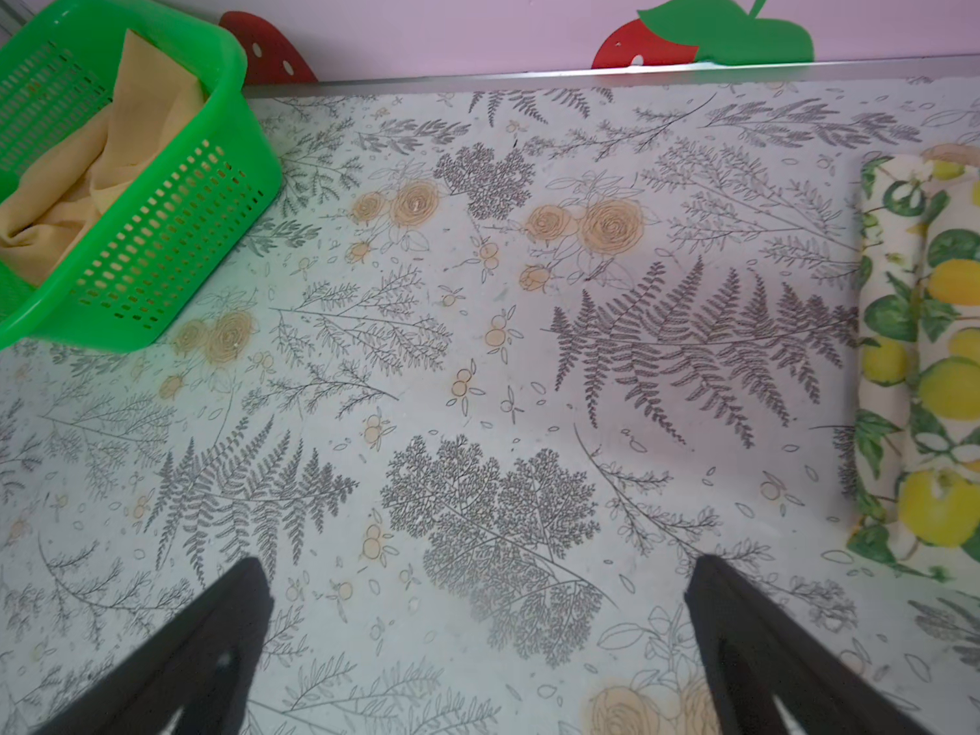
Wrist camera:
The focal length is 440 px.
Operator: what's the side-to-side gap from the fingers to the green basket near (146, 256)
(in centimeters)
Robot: left: 23.8
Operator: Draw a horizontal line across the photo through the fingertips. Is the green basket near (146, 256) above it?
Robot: yes
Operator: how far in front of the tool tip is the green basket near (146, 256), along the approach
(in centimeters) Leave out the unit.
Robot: 23.7
